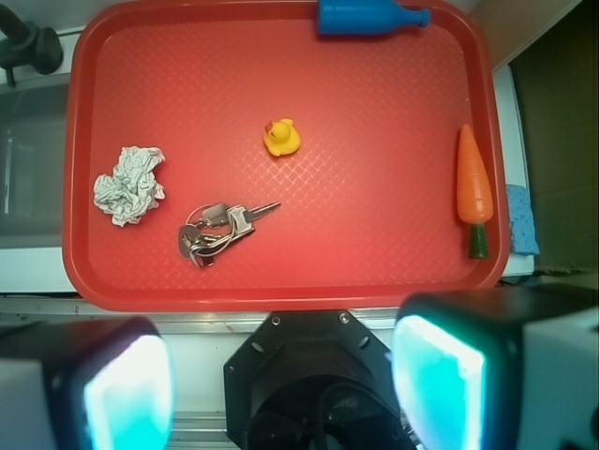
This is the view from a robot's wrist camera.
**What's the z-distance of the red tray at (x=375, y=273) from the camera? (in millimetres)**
The depth is 289 mm.

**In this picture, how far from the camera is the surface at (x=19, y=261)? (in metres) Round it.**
The surface at (x=19, y=261) sits about 0.28 m away.

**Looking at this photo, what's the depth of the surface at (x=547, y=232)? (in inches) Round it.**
About 11 in from the camera.

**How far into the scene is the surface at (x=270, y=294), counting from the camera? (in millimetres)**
It's about 280 mm away.

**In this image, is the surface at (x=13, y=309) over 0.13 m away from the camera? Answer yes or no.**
yes

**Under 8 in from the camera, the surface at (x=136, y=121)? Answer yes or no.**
no

